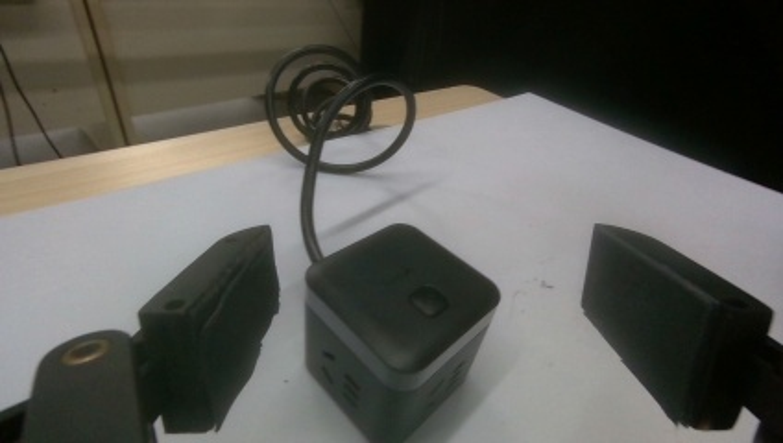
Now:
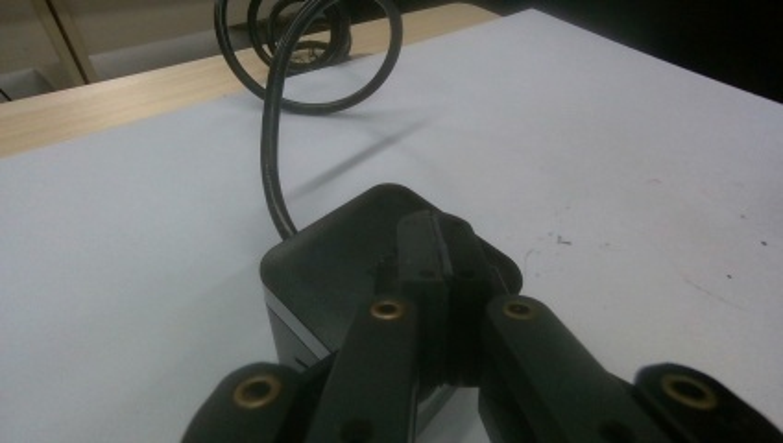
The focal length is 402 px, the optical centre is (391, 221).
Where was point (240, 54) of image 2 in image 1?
[280, 121]
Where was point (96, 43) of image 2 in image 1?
[141, 106]
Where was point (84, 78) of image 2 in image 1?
[124, 138]
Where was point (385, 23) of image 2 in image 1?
[401, 100]
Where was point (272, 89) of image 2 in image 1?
[314, 148]
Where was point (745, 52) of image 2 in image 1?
[718, 136]
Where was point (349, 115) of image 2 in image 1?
[368, 175]
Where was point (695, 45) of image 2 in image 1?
[674, 128]
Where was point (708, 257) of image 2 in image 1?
hidden
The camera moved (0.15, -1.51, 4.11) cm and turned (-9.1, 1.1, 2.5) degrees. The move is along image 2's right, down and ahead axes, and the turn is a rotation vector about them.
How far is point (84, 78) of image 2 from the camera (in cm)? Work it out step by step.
Match in image 1: (124, 138)
Lens distortion: small
With the camera's turn undone = (124, 138) rotated by (9.1, -1.1, -2.5) degrees = (95, 80)
Shift in x = 95 - 84 = 11 px
Pixels from centre = 95 - 391 = -296 px
Depth = (focal length * move right - pixels from centre * move ahead) / shift = (402 * 0.15 - (-296) * 4.11) / 11 = (60.3 - (-1216.56)) / 11 = 1276.86 / 11 = 116.1 cm
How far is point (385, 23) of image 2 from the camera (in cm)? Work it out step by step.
Match in image 1: (401, 100)
Lens distortion: small
With the camera's turn undone = (401, 100) rotated by (9.1, -1.1, -2.5) degrees = (387, 26)
Shift in y = 26 - 23 = 3 px, too small to triangulate
Depth: about 43.9 cm
